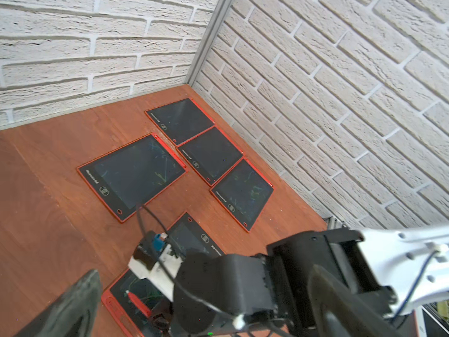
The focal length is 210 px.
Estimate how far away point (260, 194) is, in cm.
63.6
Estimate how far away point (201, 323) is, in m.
0.172
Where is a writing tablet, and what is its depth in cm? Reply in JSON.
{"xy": [137, 170], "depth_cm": 49.4}
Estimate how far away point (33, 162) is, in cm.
40.6
